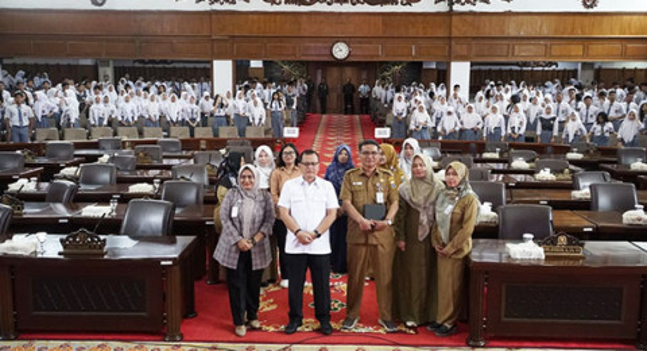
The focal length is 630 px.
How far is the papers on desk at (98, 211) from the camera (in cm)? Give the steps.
Edges: (80, 210), (111, 212)
Real size ≈ 31.7 cm
Apparent size = sqrt((111 - 80)^2 + (212 - 210)^2) = 31 px
Depth = focal length * real size / apparent size = 630 * 31.7 / 31 = 644.2 cm
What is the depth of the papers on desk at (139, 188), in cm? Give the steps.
Edges: (128, 187), (154, 188)
Real size ≈ 31.8 cm
Apparent size = sqrt((154 - 128)^2 + (188 - 187)^2) = 26 px
Depth = focal length * real size / apparent size = 630 * 31.8 / 26 = 770.5 cm
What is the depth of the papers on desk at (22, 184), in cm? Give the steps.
Edges: (8, 185), (37, 183)
Real size ≈ 36.6 cm
Apparent size = sqrt((37 - 8)^2 + (185 - 183)^2) = 29 px
Depth = focal length * real size / apparent size = 630 * 36.6 / 29 = 795.1 cm
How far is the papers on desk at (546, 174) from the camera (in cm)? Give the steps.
Edges: (534, 176), (556, 176)
Real size ≈ 30.0 cm
Apparent size = 556 - 534 = 22 px
Depth = focal length * real size / apparent size = 630 * 30.0 / 22 = 859.1 cm
